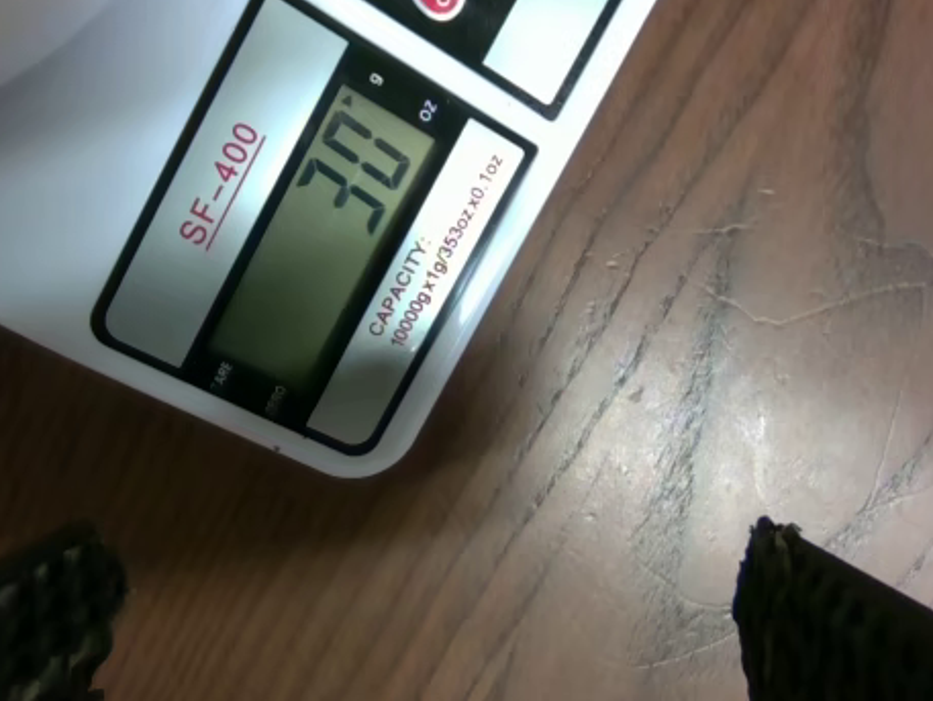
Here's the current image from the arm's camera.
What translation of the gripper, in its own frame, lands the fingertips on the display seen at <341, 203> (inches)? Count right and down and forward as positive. (-0.6, -1.6, 1.9)
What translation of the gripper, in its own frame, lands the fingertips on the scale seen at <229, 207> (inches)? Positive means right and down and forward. (-1.4, -1.6, 1.7)
